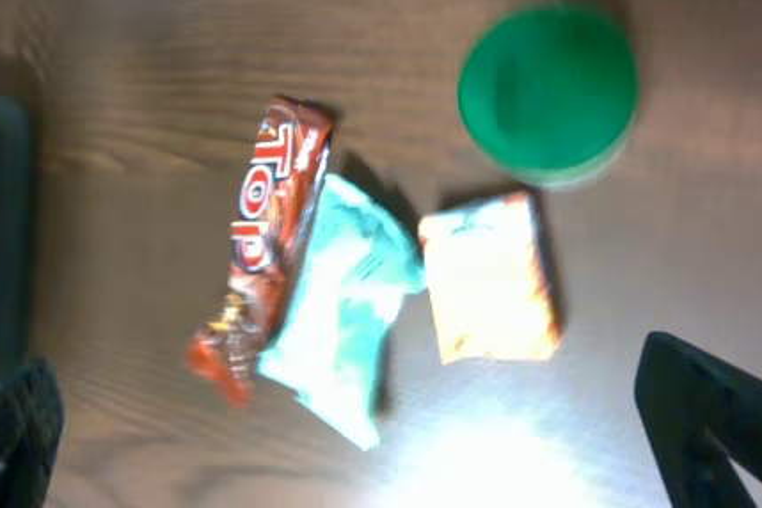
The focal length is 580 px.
Query: Is the red TOP candy bar to your left, gripper-wise? Answer yes or no.
Result: Yes
Query: how far ahead of the gripper tips is the teal packet along its axis
Report lengths in mm.
Result: Roughly 168mm
Query: Give the lateral move that would center the gripper on the teal packet. Report lengths in mm.
Result: 2mm to the right
Query: What's the sideways correction so the jaws line up with the small orange box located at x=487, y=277, in mm?
Result: 71mm to the right
Query: Along the approach direction, how far must the gripper still advance to reach the small orange box, in mm?
Result: Roughly 160mm
